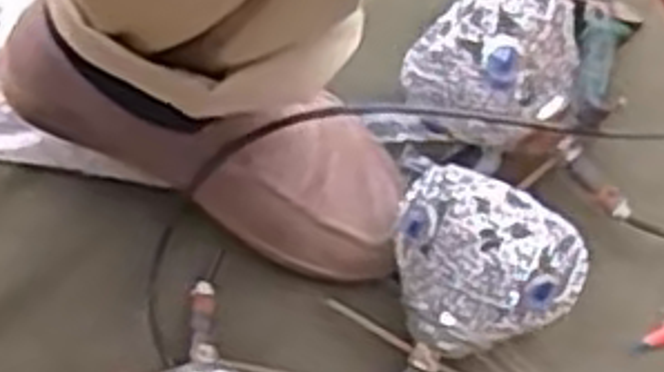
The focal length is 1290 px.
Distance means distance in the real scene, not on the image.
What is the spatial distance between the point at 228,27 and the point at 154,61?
40mm

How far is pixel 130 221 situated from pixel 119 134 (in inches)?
2.88

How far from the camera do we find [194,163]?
709 millimetres

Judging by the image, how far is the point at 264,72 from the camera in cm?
59.4

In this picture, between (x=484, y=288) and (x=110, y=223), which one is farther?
(x=110, y=223)

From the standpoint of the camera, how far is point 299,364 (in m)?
0.742

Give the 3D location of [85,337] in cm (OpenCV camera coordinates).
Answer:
(-14.2, 8.7, 74.0)

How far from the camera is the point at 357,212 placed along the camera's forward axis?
73.1 centimetres

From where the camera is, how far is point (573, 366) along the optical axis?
0.742 meters

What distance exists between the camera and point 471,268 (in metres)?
0.666

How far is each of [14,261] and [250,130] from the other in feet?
0.585

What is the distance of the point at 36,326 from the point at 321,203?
0.182 m

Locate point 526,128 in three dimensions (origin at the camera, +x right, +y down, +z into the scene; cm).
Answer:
(10.8, -3.2, 71.7)

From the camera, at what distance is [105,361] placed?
734 millimetres

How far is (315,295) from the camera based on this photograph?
2.448 feet

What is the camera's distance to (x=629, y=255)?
2.466ft

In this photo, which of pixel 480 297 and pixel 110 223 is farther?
pixel 110 223

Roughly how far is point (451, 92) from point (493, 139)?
3.9cm

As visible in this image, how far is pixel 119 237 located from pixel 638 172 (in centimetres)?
31.1

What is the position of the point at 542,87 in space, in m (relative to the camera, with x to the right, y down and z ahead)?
(0.116, -0.054, 0.712)
